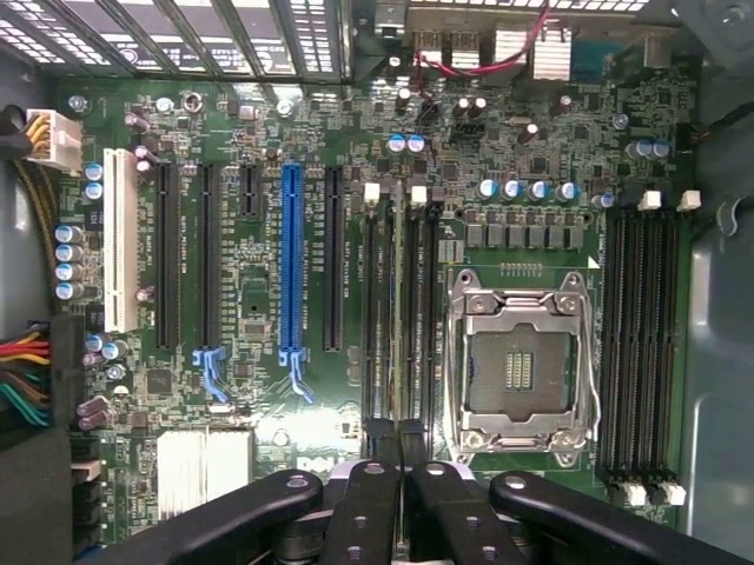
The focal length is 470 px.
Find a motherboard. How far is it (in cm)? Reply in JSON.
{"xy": [315, 264], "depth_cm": 23.5}
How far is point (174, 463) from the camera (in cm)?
22.6
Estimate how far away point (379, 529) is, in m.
0.082
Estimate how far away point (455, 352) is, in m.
0.238
